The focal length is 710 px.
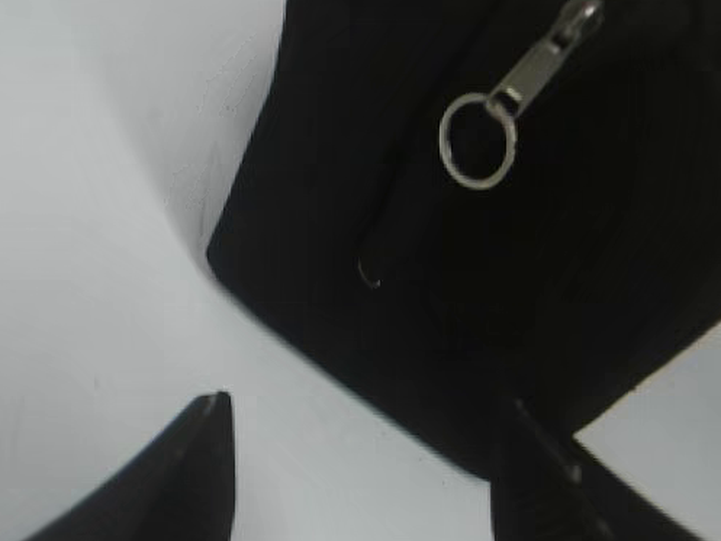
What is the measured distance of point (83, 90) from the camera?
26.9 centimetres

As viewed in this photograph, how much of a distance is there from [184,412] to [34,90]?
0.20 m

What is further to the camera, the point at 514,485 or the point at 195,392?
the point at 195,392

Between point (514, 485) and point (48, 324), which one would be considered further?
point (48, 324)

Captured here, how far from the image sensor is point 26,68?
0.27 m

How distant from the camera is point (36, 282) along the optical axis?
237mm

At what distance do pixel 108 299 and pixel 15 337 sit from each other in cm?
3.0

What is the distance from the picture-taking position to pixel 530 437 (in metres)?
0.10

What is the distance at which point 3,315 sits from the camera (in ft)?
0.76

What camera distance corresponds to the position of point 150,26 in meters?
0.29

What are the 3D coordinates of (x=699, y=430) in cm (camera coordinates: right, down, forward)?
(12.2, 5.7, 25.9)

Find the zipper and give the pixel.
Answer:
[524,76]

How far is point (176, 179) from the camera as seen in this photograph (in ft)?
0.87

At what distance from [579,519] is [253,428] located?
163 millimetres

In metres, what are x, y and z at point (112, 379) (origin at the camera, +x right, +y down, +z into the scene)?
(-0.080, 0.035, 0.229)

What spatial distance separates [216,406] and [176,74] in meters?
0.21

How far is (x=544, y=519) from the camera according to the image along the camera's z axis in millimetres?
93
